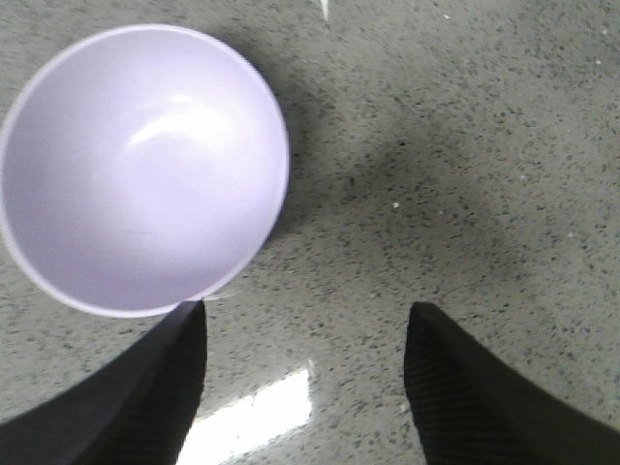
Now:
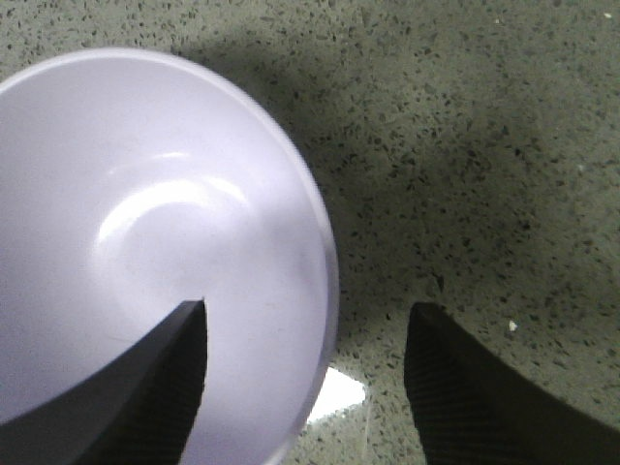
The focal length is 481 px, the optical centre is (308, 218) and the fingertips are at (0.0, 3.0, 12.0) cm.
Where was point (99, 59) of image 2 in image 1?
[146, 30]
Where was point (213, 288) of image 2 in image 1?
[201, 184]
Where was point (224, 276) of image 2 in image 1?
[209, 177]
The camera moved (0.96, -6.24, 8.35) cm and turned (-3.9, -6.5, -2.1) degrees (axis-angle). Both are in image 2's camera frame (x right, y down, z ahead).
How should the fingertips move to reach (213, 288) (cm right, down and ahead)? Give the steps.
Same point in image 1: (201, 184)
Lens distortion: small
Corrected for the turn = (201, 184) rotated by (3.9, 6.5, 2.1) degrees = (258, 149)
Parallax in y = 149 − 288 = -139 px
Pixels from centre = 149 − 218 = -69 px
Depth = (focal length × move down − pixels from centre × move ahead) ÷ parallax = (481 × (-6.24) − (-69) × 8.35) ÷ (-139) = (-3001.44 − (-576.15)) ÷ (-139) = -2425.29 ÷ (-139) = 17.4 cm
Right of the camera = (x − centre x) × depth ÷ focal length = (213 − 308) × 17.4 ÷ 481 = -3.4 cm
Down from the camera = (y − centre y) × depth ÷ focal length = (288 − 218) × 17.4 ÷ 481 = 2.5 cm
Offset = (right, down, depth) − fingertips = (-3.4, 2.5, 17.4) − (0.0, 3.0, 12.0) = (-3.4, -0.5, 5.4) cm
Would the fingertips close on that exact spot? no
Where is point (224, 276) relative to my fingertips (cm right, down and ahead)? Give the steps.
Same point in image 1: (209, 177)
Lens distortion: small
Corrected for the turn = (209, 177) rotated by (3.9, 6.5, 2.1) degrees = (266, 142)
Parallax in y = 142 − 276 = -134 px
Pixels from centre = 142 − 218 = -76 px
Depth = (focal length × move down − pixels from centre × move ahead) ÷ parallax = (481 × (-6.24) − (-76) × 8.35) ÷ (-134) = (-3001.44 − (-634.6)) ÷ (-134) = -2366.84 ÷ (-134) = 17.7 cm
Right of the camera = (x − centre x) × depth ÷ focal length = (224 − 308) × 17.7 ÷ 481 = -3.1 cm
Down from the camera = (y − centre y) × depth ÷ focal length = (276 − 218) × 17.7 ÷ 481 = 2.1 cm
Offset = (right, down, depth) − fingertips = (-3.1, 2.1, 17.7) − (0.0, 3.0, 12.0) = (-3.1, -0.9, 5.7) cm
Would the fingertips close on that exact spot? no
